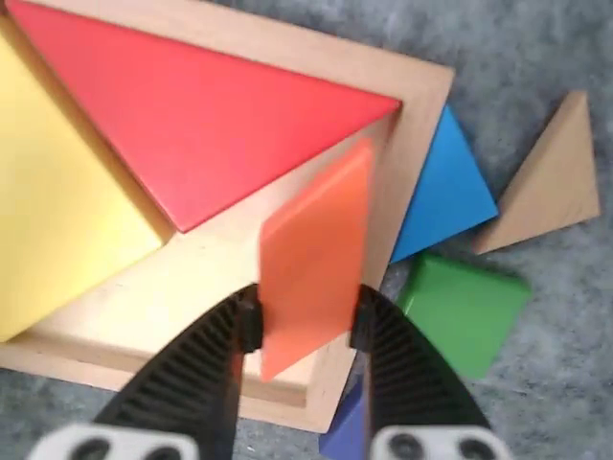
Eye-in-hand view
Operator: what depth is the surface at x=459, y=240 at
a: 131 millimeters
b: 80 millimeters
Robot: a
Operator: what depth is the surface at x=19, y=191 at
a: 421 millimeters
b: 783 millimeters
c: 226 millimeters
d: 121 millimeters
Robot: d
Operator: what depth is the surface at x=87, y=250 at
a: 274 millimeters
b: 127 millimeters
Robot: b
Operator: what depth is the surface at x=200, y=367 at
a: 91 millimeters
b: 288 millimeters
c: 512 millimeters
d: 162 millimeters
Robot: a
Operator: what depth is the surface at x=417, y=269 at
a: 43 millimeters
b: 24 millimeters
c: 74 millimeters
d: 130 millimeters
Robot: d
